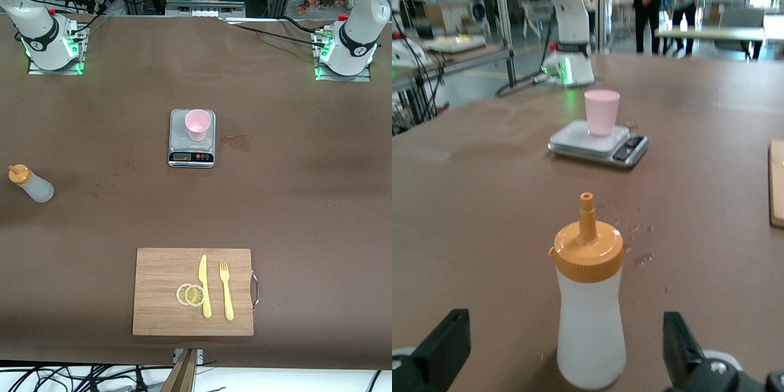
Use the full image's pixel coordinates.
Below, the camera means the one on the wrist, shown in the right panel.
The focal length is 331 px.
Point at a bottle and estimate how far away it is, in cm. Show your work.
Location: (590, 324)
Opposite edges: (560, 291), (619, 290)
Size in the image = sqrt((619 - 560)**2 + (291 - 290)**2) = 59 px
Physical size ~ 4.8 cm
Distance from the camera = focal length * physical size / size in the image = 331 * 4.8 / 59 = 26.9 cm
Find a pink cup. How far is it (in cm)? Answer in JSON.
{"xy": [601, 110], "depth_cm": 69.2}
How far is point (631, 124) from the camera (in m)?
0.902
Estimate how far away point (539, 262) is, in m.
0.458
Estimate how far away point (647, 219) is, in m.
0.537
